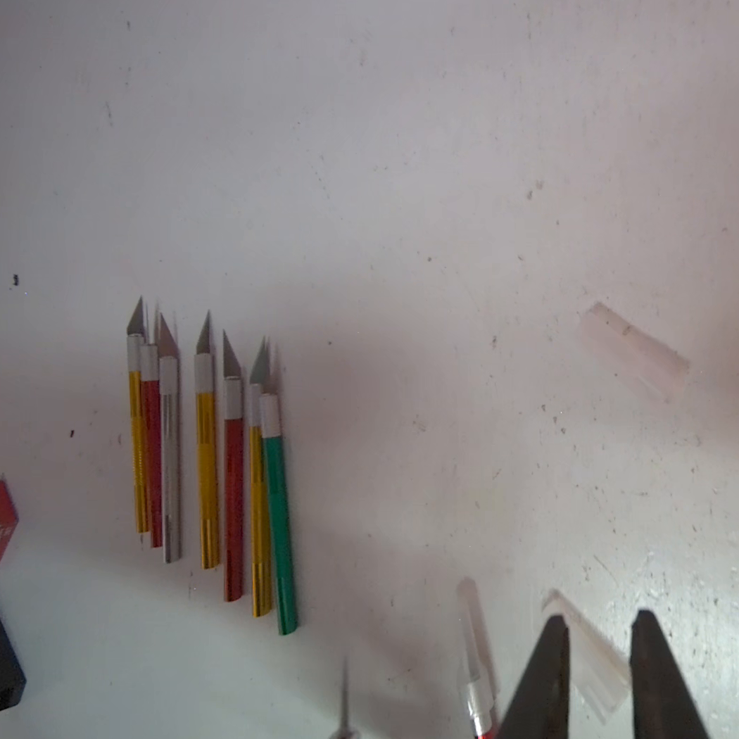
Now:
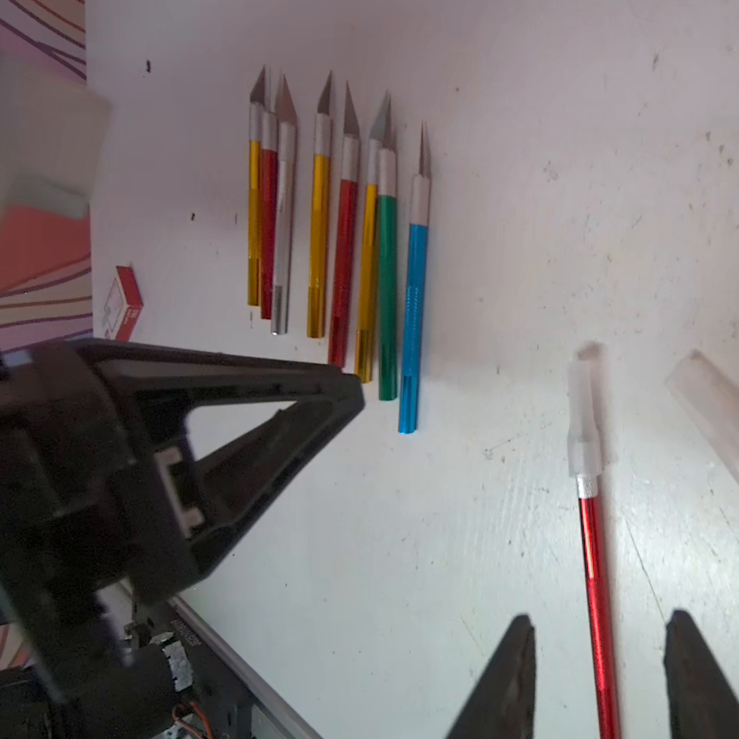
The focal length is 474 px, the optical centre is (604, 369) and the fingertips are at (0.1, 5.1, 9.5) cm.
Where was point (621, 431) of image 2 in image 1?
[505, 663]
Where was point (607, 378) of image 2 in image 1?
[485, 611]
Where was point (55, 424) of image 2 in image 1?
out of view
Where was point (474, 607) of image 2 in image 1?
out of view
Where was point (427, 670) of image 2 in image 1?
out of view
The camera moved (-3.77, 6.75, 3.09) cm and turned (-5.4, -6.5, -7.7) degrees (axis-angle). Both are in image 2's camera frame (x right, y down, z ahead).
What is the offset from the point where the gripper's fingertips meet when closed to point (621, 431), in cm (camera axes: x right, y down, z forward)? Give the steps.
In image 1: (505, 663)
Lens distortion: small, but non-square pixels can throw off triangulation
Depth by eye ≈ 17.9 cm
Right of the camera ≈ 0.7 cm
Down from the camera ≈ 2.2 cm
From the fingertips = (right, down, depth) - fingertips = (0.7, 2.2, 17.9) - (0.1, 5.1, 9.5) = (0.6, -2.9, 8.4) cm
Between the fingers? no
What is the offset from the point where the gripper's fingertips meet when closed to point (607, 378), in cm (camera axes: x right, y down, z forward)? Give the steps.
In image 1: (485, 611)
Lens distortion: small, but non-square pixels can throw off triangulation
Depth by eye ≈ 18.1 cm
Right of the camera = (x - centre x) × depth / focal length = (607 - 604) × 18.1 / 474 = 0.1 cm
Down from the camera = (y - centre y) × depth / focal length = (378 - 369) × 18.1 / 474 = 0.3 cm
From the fingertips = (right, down, depth) - fingertips = (0.1, 0.3, 18.1) - (0.1, 5.1, 9.5) = (0.0, -4.8, 8.6) cm
Between the fingers? no
